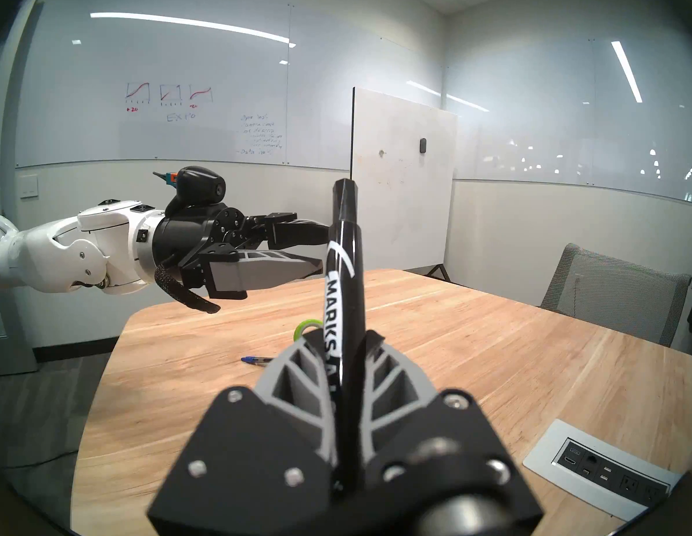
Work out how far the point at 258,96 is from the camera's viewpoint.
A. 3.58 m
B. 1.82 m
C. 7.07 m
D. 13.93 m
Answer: B.
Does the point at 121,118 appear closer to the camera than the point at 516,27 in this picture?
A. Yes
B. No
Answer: A.
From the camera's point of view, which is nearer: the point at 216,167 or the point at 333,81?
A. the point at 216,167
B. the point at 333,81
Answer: A.
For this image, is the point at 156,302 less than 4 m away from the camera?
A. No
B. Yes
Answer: B.
